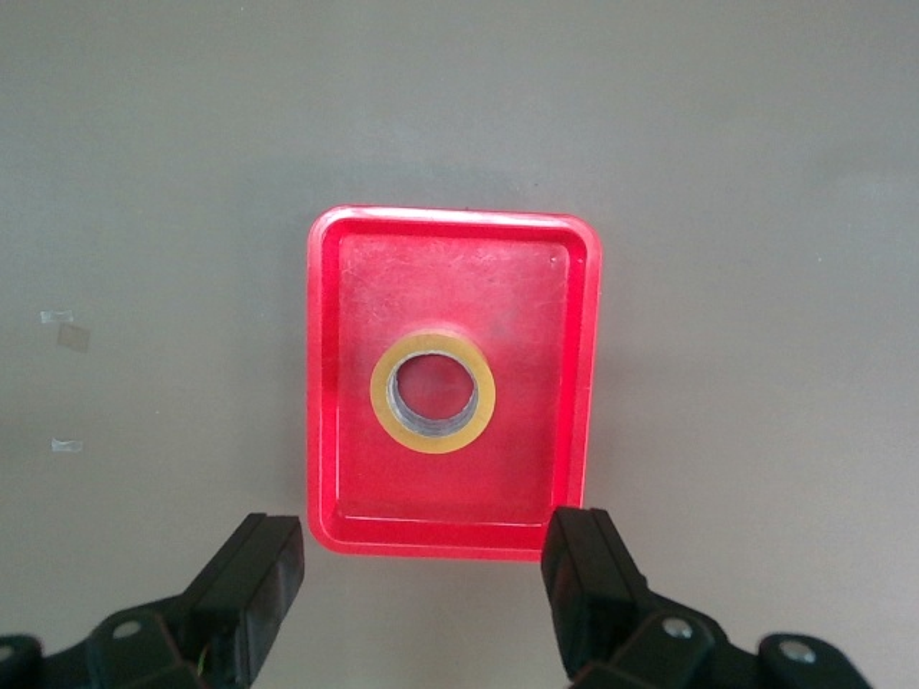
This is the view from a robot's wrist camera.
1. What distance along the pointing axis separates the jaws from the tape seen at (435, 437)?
About 341mm
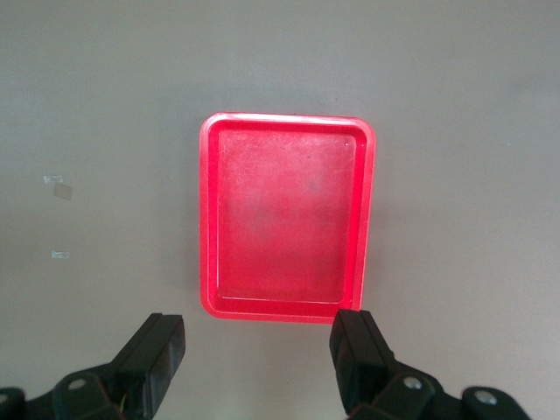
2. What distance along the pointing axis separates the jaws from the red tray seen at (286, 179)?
About 395mm
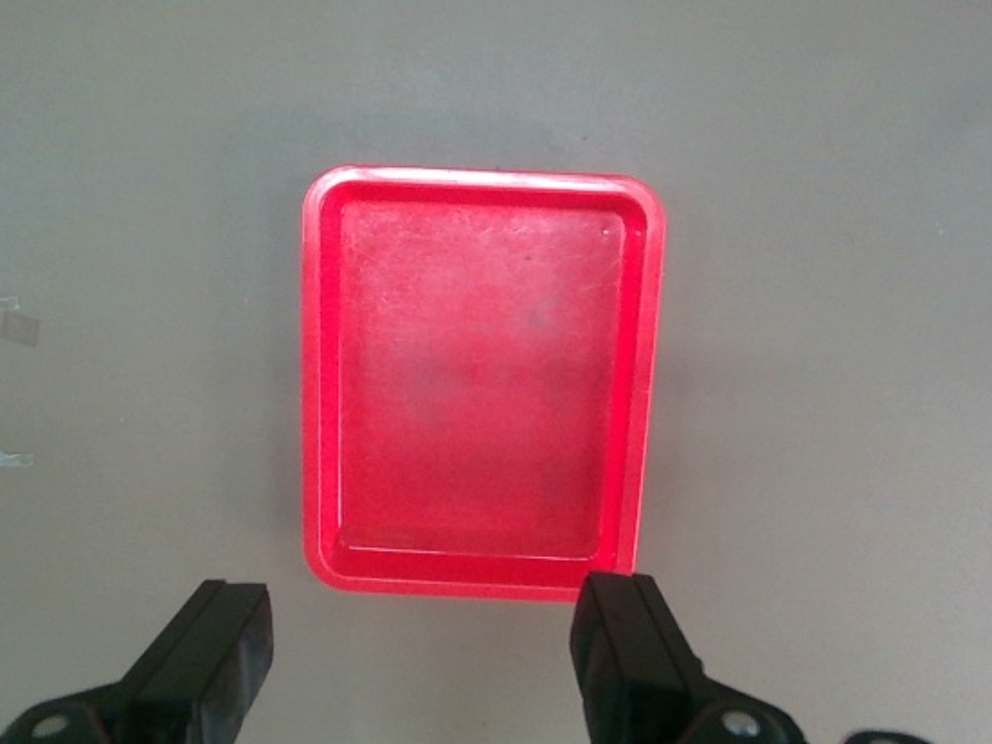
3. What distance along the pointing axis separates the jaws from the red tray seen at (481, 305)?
About 393mm
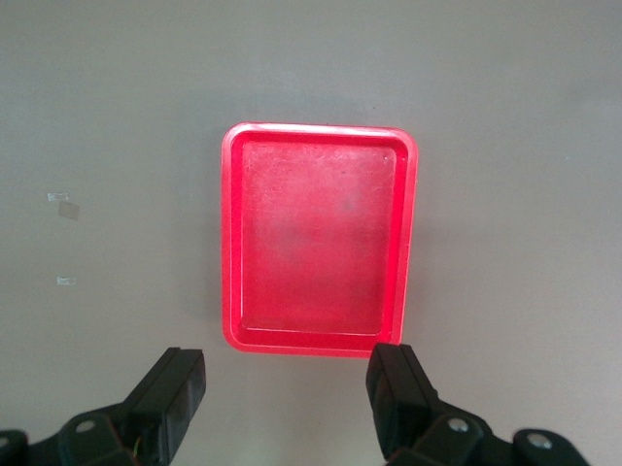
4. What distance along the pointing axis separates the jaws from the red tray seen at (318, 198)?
About 393mm
